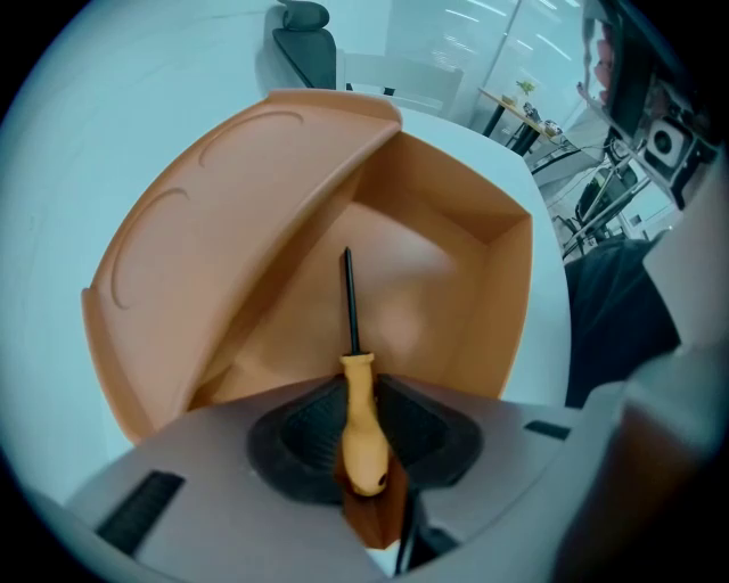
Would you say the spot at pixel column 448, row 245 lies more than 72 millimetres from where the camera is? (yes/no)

Yes

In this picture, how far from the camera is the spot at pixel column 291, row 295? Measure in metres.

About 0.117 metres.

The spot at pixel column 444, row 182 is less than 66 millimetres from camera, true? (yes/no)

No

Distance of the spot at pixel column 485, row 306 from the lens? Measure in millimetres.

Its depth is about 111 millimetres.

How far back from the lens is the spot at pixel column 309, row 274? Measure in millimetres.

The camera is 121 millimetres from the spot at pixel column 309, row 274.

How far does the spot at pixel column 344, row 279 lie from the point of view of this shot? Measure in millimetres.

The depth is 123 millimetres.

